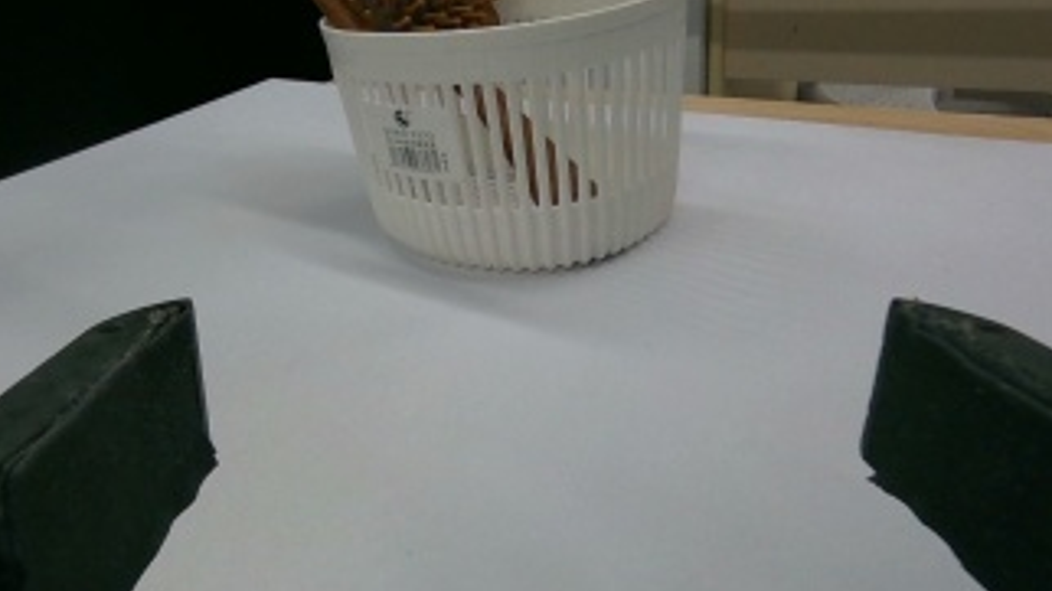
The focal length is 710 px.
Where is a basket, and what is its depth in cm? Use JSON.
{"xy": [514, 115], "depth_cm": 26.0}
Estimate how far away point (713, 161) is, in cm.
37.3
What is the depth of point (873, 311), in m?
0.24
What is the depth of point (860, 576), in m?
0.16
